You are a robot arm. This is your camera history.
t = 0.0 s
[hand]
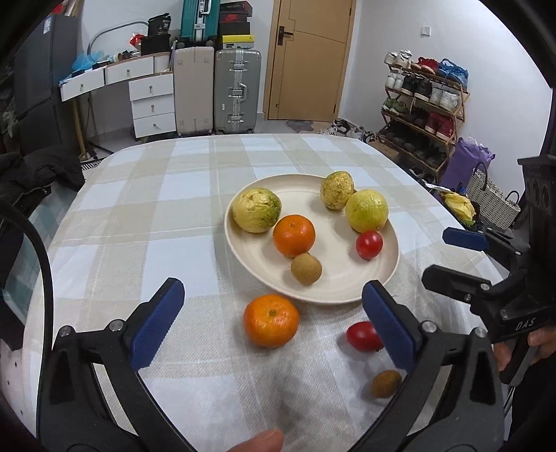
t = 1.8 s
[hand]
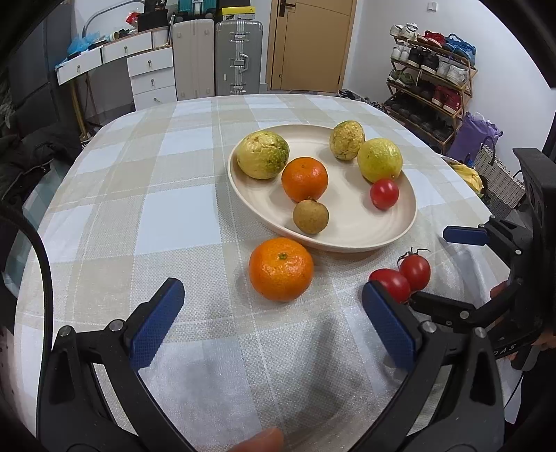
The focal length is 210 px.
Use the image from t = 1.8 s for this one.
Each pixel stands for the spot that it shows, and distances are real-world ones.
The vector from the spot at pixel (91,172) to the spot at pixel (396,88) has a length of 1.83 m.
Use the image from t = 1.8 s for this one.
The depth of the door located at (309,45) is 1.62 m.
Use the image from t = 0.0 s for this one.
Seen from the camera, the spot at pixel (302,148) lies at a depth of 0.45 m.
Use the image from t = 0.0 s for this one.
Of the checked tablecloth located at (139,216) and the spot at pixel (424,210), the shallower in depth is the checked tablecloth located at (139,216).
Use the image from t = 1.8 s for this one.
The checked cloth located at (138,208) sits 0.18 m from the camera.
